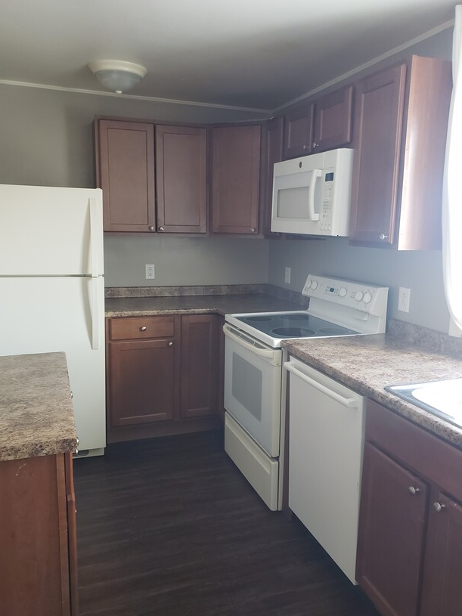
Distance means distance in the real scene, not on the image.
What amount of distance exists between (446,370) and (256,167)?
6.24ft

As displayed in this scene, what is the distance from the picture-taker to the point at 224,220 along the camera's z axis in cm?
337

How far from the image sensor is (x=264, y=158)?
322 centimetres

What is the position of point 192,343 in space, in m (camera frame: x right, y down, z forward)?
(-0.25, 0.23, 3.22)

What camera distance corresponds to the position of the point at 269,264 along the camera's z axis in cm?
392

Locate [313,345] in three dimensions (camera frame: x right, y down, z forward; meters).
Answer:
(0.38, 0.17, 2.26)

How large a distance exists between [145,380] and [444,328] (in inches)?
71.7

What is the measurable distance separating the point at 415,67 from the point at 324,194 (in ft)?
2.19

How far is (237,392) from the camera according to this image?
285 centimetres

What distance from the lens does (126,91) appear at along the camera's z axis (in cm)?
331

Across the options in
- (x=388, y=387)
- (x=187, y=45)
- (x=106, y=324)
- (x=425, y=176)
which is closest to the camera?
(x=388, y=387)

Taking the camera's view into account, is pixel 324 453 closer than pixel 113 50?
Yes

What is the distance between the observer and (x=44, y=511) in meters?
1.32

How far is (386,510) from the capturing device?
165cm

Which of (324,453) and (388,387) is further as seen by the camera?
(324,453)

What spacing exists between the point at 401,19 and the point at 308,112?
0.65 m

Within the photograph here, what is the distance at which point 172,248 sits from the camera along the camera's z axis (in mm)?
3658

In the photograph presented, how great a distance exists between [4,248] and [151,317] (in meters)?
0.92

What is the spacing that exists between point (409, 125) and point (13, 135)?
8.21ft

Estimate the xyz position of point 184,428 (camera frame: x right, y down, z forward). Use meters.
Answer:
(-0.32, 0.82, 3.37)

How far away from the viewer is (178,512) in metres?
2.46

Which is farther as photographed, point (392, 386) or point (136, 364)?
point (136, 364)

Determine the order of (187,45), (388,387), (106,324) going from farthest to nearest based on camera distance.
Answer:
(106,324), (187,45), (388,387)
